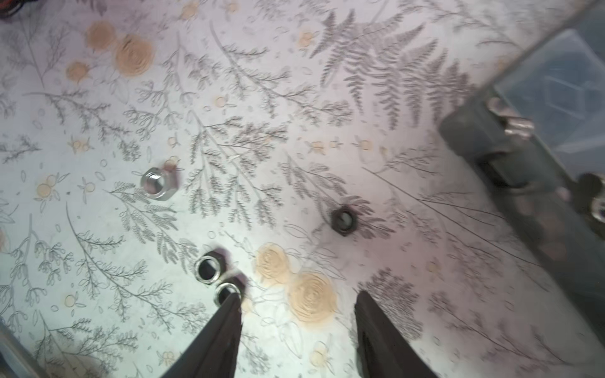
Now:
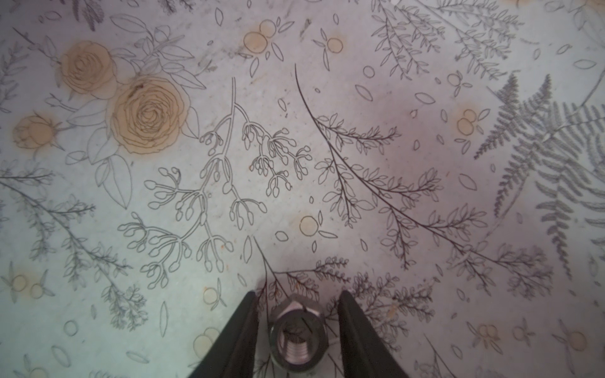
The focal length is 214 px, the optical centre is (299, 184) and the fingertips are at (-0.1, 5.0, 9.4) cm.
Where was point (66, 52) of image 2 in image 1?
[89, 28]
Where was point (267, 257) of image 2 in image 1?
[200, 119]
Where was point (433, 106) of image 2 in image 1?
[287, 33]
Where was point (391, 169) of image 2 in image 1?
[264, 69]
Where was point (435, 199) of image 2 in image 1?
[288, 81]
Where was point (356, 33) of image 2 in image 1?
out of view
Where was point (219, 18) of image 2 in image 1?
[168, 1]
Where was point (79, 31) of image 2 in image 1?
[94, 17]
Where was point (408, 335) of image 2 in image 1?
[275, 150]
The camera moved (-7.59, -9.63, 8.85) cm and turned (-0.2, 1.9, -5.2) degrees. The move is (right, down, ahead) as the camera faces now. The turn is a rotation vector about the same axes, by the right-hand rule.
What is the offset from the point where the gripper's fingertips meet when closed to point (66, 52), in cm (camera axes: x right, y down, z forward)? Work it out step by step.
Same point in image 1: (89, 28)
Lens distortion: small, but non-square pixels can throw off triangulation
Estimated depth ≈ 11.2 cm
Right of the camera ≈ -12.3 cm
Down from the camera ≈ -6.5 cm
Offset = (right, down, depth) - fingertips = (-12.3, -6.5, 11.2) - (-0.1, 5.0, 9.4) = (-12.2, -11.5, 1.8) cm
Is that point where the fingertips would close? no
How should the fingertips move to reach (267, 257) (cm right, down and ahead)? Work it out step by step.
Same point in image 1: (200, 119)
Lens distortion: small, but non-square pixels can throw off triangulation
Estimated depth ≈ 10.2 cm
Right of the camera ≈ -1.5 cm
Down from the camera ≈ 3.3 cm
Offset = (right, down, depth) - fingertips = (-1.5, 3.3, 10.2) - (-0.1, 5.0, 9.4) = (-1.4, -1.7, 0.8) cm
Is that point where the fingertips would close? maybe
